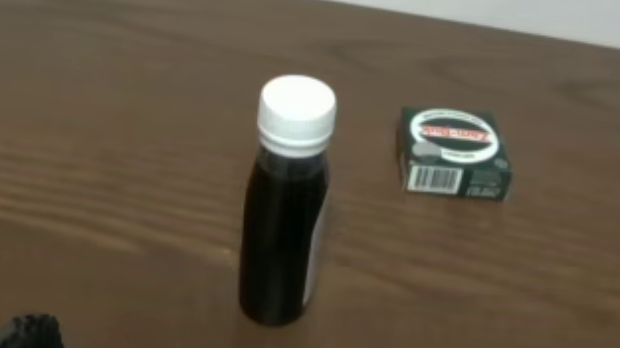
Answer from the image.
1. Would carrying the small black bottle to the small dark box located at [454, 159] move it farther from the camera or closer to the camera?
Farther.
2. width of the small dark box located at [454, 159] less than 1.2 inches? (Y/N)
N.
3. Is the small black bottle wider than a width of 2 inches? (Y/N)
N.
